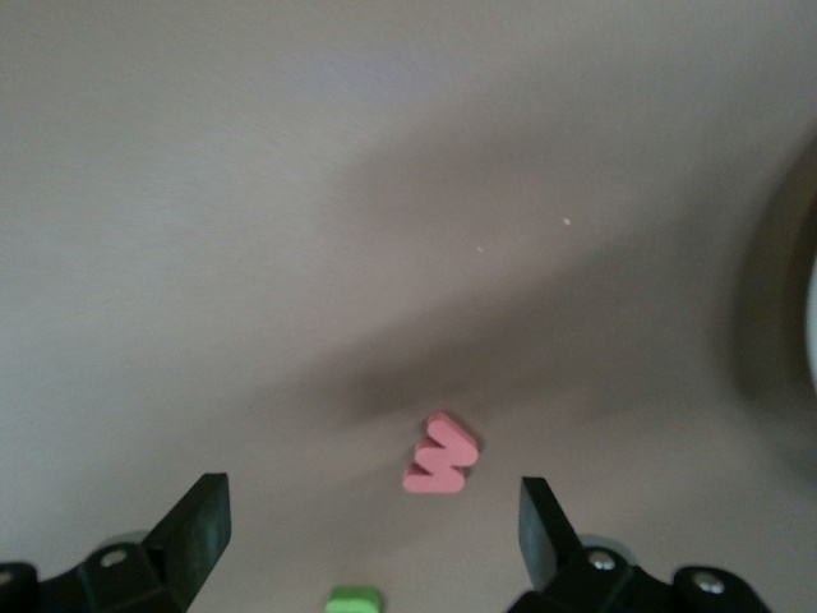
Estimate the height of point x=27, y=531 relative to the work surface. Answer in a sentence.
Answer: It's 0 mm up.
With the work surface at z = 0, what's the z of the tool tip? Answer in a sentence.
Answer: The tips are 46 mm up.
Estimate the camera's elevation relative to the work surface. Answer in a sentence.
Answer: The camera is at 187 mm.
